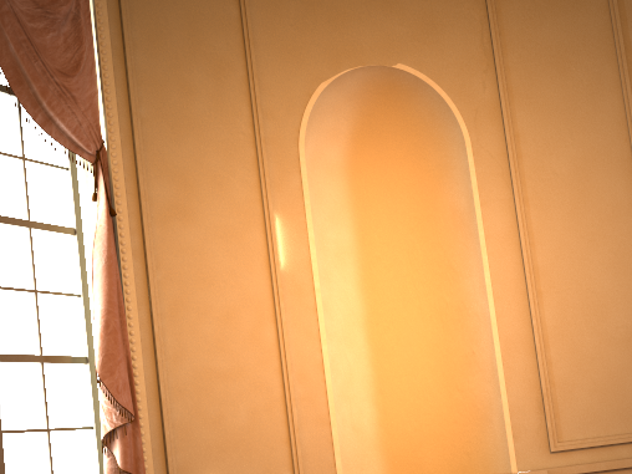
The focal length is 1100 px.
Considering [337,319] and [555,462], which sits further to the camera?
[337,319]

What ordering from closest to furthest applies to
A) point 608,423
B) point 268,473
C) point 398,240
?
point 268,473, point 608,423, point 398,240

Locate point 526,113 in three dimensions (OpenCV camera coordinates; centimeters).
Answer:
(115, -67, 605)

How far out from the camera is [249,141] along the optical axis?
5.72 m

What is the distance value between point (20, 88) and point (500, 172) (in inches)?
98.5

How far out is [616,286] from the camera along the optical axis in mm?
5816

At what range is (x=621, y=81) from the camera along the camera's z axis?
6.01 m

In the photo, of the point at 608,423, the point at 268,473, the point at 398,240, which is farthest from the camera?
the point at 398,240

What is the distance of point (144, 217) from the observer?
531 centimetres

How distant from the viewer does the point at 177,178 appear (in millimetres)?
5482

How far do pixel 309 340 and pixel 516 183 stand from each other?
56.4 inches

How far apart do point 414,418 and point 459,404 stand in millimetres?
266

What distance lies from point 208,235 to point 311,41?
1.25 meters

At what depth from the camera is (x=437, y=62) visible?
610cm

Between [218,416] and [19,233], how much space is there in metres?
1.25

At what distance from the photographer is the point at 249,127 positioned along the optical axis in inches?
226

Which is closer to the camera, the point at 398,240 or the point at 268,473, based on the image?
the point at 268,473

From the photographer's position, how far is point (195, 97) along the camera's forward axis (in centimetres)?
565

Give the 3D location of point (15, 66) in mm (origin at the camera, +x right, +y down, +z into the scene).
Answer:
(-1341, -756, 5109)

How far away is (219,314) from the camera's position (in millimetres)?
5415

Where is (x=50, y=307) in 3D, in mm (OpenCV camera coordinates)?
(-1216, 329, 5124)

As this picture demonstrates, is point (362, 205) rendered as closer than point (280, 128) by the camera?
No

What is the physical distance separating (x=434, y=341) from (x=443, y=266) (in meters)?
0.42
